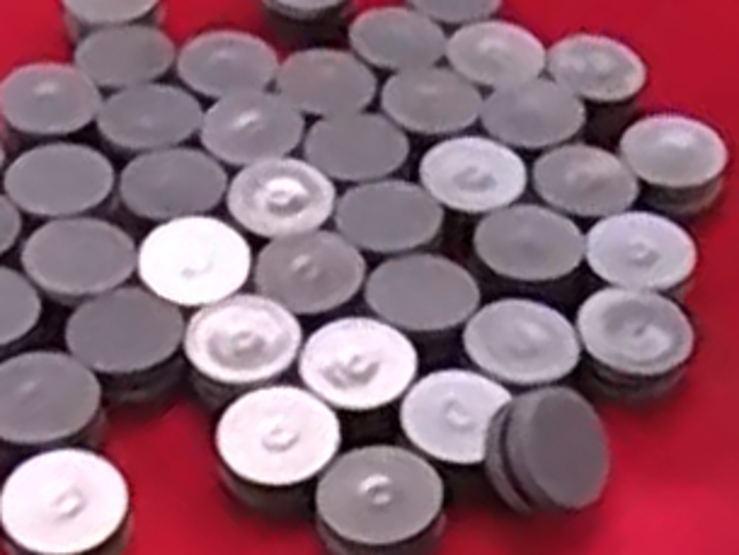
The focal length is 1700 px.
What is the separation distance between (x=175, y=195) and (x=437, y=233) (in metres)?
0.083

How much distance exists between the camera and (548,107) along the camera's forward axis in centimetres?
56.5

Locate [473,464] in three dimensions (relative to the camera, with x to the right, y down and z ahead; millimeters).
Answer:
(29, 51, 464)

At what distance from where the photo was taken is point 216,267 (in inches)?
20.10

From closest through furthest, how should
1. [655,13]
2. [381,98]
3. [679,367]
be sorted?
[679,367], [381,98], [655,13]

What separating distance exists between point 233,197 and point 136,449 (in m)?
0.098

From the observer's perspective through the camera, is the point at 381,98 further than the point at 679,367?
Yes

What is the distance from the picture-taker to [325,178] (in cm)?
54.1

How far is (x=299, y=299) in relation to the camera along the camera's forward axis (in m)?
0.501

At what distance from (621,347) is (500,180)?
76 mm

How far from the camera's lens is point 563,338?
19.54 inches

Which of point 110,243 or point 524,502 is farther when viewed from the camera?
point 110,243

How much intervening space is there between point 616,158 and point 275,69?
120 mm

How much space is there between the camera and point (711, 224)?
0.549 m

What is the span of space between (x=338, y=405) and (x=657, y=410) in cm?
9.2

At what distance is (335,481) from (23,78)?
18.9cm

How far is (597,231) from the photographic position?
52.8 cm

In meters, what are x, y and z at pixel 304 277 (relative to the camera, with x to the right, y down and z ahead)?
(-0.020, 0.000, 0.507)

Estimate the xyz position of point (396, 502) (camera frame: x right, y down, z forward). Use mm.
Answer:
(7, 61, 455)

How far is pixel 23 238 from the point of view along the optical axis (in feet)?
1.686

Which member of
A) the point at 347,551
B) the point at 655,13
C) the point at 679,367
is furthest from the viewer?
the point at 655,13

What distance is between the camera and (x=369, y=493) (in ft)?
1.501
